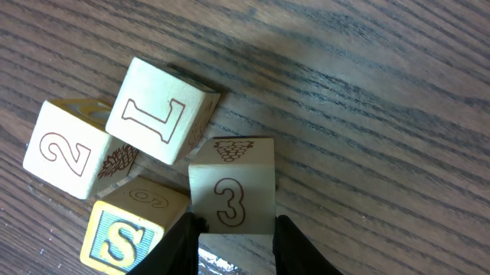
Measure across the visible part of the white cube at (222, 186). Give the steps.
Physical size ≈ 2.8 cm
Opposite edges: (191, 186), (274, 186)
Size in the image = 274 - 191 = 83 px
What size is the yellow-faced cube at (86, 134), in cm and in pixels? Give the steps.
Physical size ≈ 4.2 cm
Opposite edges: (60, 188), (103, 102)
Size in the image = sqrt((103 - 60)^2 + (188 - 102)^2) = 96 px
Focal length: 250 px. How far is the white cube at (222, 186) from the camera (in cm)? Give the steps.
Distance = focal length * physical size / size in the image = 250 * 2.8 / 83 = 8.4 cm
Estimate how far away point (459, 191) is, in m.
0.111
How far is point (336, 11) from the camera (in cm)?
10.5
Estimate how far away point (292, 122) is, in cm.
11.4
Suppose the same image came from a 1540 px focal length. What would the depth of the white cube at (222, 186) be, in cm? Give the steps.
Distance = focal length * physical size / size in the image = 1540 * 2.8 / 83 = 52.0 cm
